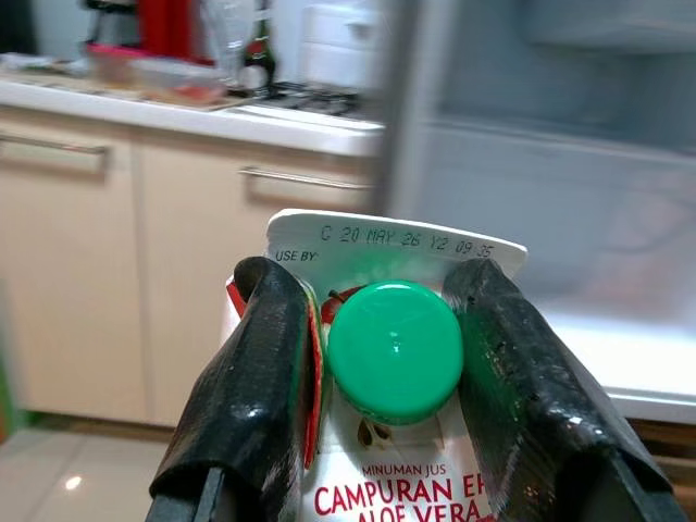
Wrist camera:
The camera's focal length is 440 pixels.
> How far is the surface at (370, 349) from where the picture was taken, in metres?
That's 0.081 m.
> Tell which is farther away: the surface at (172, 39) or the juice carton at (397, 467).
The surface at (172, 39) is the farther one.
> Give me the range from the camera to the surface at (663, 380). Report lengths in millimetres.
Maybe 396 mm.
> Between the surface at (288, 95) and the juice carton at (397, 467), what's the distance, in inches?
~36.1 in
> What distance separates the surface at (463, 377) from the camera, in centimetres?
It's about 8.6 cm away.
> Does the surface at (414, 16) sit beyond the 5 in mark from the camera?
yep
